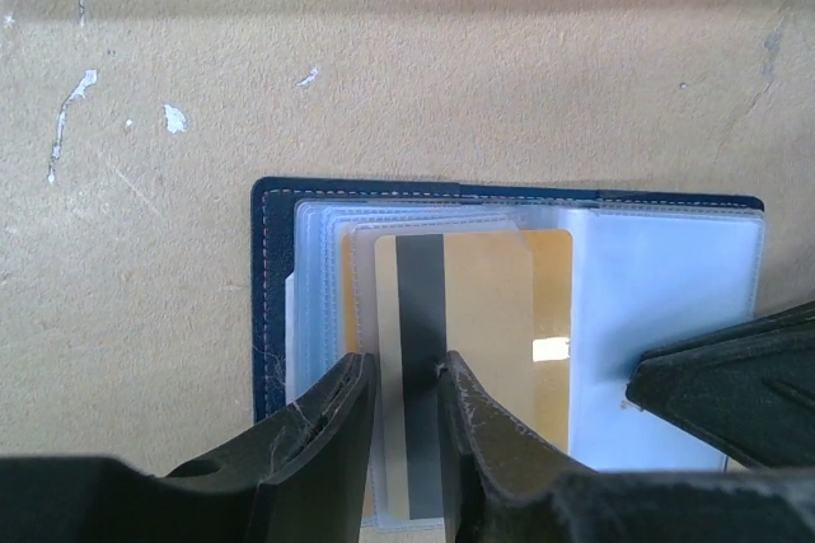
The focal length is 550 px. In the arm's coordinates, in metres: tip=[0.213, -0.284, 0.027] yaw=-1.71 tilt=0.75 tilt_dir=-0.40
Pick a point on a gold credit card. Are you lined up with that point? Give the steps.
Gold credit card: at (482, 307)
Spot straight below the gripper: (400, 360)
Offset right in the picture ≈ 0.023 m
Offset up in the picture ≈ 0.014 m
Picture right, in the arm's axes = (cos(yaw), sin(yaw)) = (cos(-1.71), sin(-1.71)) = (-0.139, -0.990)
Picture up, in the arm's axes = (-sin(yaw), cos(yaw)) = (0.990, -0.139)
Move = offset right × picture right + offset up × picture up = 0.023 × (-0.139, -0.990) + 0.014 × (0.990, -0.139) = (0.011, -0.025) m
Target = tip + move = (0.213, -0.284) + (0.011, -0.025) = (0.224, -0.309) m
Length of the move = √(0.011² + (-0.025)²) = 0.027 m
Lined up (within 0.02 m)? 0.027 ≥ 0.02, so no
